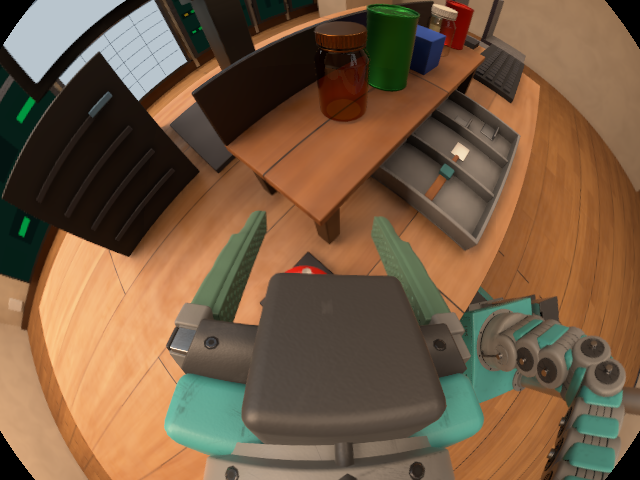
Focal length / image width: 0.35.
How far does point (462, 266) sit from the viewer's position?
26.6 centimetres

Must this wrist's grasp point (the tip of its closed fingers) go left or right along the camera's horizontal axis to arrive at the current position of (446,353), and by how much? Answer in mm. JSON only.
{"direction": "right", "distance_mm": 38}

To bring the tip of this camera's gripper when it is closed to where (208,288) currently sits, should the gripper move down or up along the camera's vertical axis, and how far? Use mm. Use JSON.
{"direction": "down", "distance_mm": 33}

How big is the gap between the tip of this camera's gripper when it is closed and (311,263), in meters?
0.12

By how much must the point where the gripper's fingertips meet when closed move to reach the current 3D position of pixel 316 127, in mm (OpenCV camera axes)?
(-4, -106, 48)

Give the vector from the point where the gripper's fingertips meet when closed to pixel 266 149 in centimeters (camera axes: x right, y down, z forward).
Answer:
(-5.5, -8.0, 4.5)

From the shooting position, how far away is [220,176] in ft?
1.14

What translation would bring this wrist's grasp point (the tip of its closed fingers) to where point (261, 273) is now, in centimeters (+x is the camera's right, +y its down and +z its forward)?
(-7.8, 5.7, 12.2)

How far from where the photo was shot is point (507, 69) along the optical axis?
38.4 cm

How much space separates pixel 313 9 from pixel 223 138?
4088mm

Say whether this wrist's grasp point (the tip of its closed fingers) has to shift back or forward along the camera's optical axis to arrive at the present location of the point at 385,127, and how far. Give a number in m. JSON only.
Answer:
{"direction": "forward", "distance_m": 0.041}

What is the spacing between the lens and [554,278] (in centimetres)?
86.9

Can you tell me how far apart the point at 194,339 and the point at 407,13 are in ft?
1.04

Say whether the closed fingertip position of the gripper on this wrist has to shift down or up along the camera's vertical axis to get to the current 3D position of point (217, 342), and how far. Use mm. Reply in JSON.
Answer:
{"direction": "down", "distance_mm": 41}

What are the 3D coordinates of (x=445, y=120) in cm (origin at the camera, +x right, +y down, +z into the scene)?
(23.1, -22.0, 32.7)

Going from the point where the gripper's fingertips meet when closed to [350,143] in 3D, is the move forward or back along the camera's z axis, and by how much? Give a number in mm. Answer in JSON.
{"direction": "forward", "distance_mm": 37}

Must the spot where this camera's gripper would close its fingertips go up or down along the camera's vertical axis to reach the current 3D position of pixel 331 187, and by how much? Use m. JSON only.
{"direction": "up", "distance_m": 0.033}

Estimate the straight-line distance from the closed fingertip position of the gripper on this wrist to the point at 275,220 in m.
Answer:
0.16

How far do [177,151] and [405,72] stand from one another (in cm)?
34.6

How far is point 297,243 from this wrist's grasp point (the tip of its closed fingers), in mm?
134
